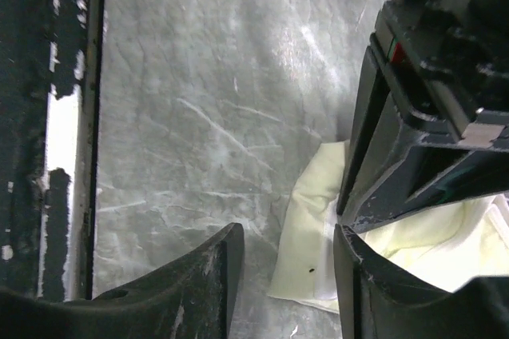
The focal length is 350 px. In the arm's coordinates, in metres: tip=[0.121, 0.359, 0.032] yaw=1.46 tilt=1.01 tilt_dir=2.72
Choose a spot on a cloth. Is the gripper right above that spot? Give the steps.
Cloth: at (451, 243)
Where the gripper would land: (269, 231)
Offset right in the image ≈ 0.106 m
Offset up in the image ≈ -0.008 m
Image right, in the arm's axes = (cos(yaw), sin(yaw)) = (cos(1.46), sin(1.46)) = (0.111, 0.994)
Image up, in the arm's axes = (-sin(yaw), cos(yaw)) = (-0.994, 0.111)
Move = offset right × image right + offset up × image up = 0.106 × (0.111, 0.994) + (-0.008) × (-0.994, 0.111) = (0.020, 0.104) m
Target = tip + move = (0.121, 0.359) + (0.020, 0.104) = (0.141, 0.463) m
Length of the move = √(0.020² + 0.104²) = 0.106 m
Lined up (within 0.02 m)? 0.106 ≥ 0.02, so no
